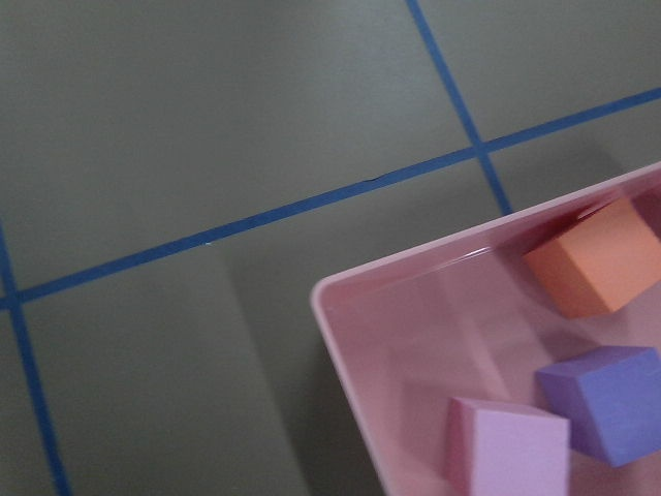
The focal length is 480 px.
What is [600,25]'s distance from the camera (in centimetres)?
43.7

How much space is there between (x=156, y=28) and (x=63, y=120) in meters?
0.114

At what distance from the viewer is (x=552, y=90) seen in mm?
424

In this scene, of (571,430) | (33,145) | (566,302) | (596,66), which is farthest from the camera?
(596,66)

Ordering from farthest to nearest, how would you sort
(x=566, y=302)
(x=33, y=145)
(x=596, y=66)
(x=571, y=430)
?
(x=596, y=66) → (x=33, y=145) → (x=566, y=302) → (x=571, y=430)

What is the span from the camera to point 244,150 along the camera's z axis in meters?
0.406

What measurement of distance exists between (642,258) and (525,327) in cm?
9.7

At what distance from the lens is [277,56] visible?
16.62 inches

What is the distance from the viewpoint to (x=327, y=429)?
0.368 meters

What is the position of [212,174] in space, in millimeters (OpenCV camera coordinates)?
(-99, -64, 401)

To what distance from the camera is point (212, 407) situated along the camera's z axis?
0.369m

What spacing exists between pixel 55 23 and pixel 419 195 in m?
0.354

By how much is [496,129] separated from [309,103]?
0.164 m

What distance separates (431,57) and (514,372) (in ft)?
0.911

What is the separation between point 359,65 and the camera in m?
0.423

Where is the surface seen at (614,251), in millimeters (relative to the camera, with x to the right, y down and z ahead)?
(199, 1, 336)

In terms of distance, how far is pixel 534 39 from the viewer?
1.420ft

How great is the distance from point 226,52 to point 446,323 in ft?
0.982

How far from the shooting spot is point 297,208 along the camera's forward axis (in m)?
0.399

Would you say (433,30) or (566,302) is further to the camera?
(433,30)

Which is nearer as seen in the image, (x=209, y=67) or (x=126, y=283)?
(x=126, y=283)

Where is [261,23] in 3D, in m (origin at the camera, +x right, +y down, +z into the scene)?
(-0.061, -0.202, 0.427)

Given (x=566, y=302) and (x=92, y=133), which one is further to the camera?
(x=92, y=133)
